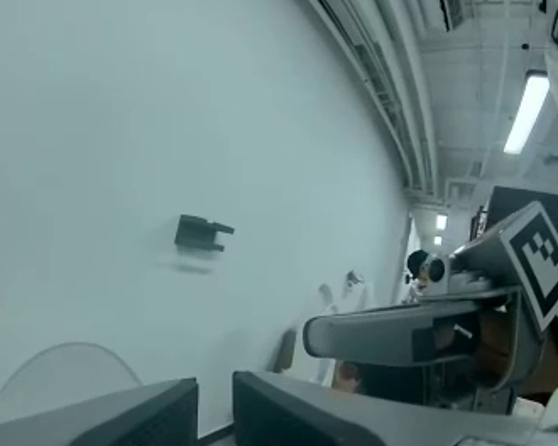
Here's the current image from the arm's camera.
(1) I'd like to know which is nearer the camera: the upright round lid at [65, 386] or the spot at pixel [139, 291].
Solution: upright round lid at [65, 386]
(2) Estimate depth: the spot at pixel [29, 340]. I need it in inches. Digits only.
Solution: 15.3
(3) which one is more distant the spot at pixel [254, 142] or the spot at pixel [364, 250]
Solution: spot at pixel [364, 250]
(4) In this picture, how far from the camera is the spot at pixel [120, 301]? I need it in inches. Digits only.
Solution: 23.8
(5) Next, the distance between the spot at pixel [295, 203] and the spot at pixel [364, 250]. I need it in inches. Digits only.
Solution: 57.7
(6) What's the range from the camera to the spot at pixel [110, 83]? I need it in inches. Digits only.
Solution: 21.0
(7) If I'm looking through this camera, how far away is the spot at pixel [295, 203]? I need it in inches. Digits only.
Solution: 53.1
